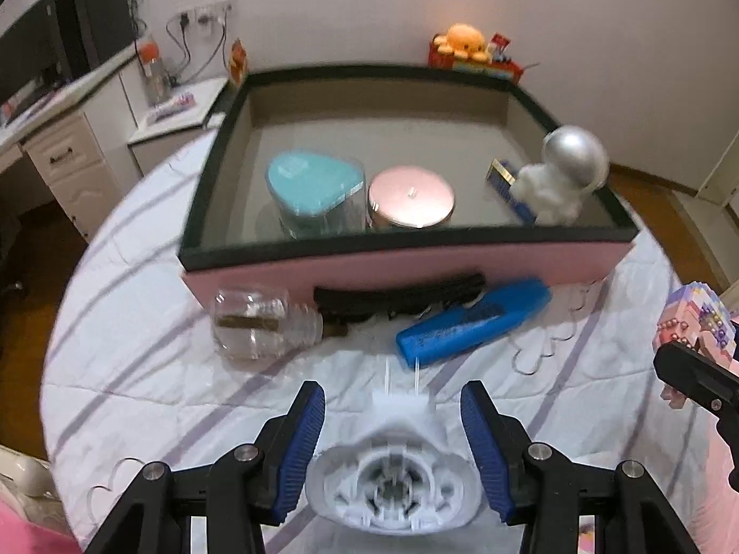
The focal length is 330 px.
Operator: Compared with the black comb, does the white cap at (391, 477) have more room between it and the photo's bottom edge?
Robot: No.
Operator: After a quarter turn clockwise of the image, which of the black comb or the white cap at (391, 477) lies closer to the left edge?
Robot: The white cap.
